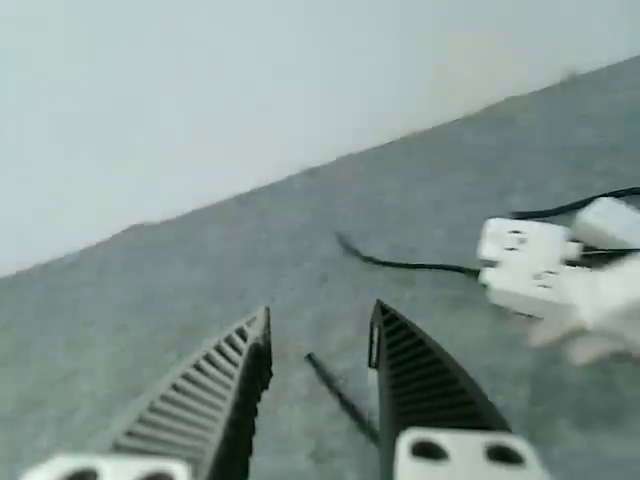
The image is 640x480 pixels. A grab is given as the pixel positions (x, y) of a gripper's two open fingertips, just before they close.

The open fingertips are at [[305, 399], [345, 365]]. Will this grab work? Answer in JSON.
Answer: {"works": true}

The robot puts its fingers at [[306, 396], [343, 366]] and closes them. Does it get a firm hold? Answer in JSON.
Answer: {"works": true}

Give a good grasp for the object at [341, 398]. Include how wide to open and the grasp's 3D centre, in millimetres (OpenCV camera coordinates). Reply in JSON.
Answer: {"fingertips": [[310, 400], [347, 371]], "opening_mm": 27, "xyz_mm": [6, 82, 256]}

